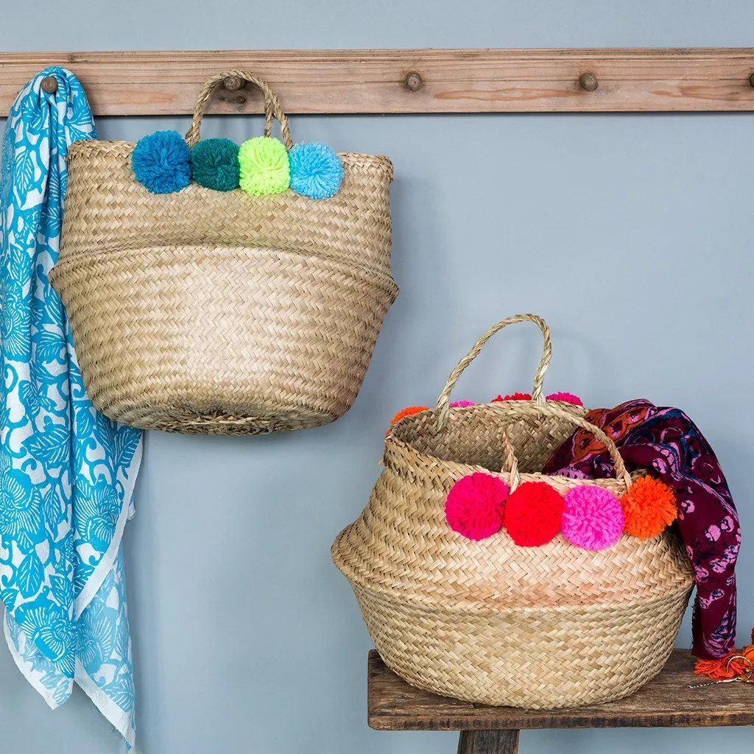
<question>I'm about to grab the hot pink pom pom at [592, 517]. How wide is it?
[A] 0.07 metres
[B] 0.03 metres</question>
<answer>A</answer>
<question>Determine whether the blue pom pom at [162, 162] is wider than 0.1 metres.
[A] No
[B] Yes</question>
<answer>A</answer>
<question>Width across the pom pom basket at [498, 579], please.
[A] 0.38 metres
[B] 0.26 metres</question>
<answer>A</answer>
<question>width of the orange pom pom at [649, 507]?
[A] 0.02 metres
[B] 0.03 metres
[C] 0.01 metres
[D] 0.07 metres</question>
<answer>D</answer>
